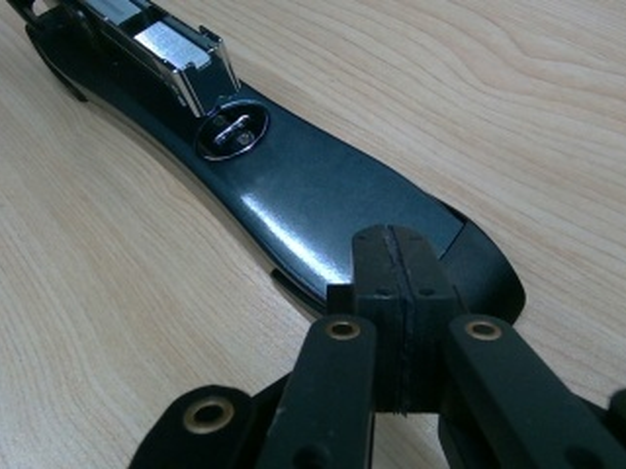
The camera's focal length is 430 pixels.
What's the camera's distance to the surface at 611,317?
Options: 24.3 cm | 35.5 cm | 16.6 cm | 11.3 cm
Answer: 11.3 cm
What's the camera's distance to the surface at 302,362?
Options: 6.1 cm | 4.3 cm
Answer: 6.1 cm
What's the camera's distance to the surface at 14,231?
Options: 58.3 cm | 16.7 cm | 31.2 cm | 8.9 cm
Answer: 16.7 cm
